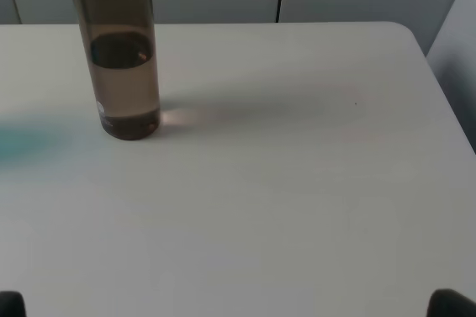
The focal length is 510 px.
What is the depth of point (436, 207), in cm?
42.2
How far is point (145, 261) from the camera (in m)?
0.376
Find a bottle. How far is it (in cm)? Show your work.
Pixel: (133, 92)
Edge pixels: (87, 57), (155, 52)
Span in pixels = √((155 − 87)² + (57 − 52)²) = 68 px
Physical span ≈ 5.4 cm
Distance from the camera = focal length × physical span ÷ span in pixels = 510 × 5.4 ÷ 68 = 40.5 cm
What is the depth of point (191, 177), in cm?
43.2
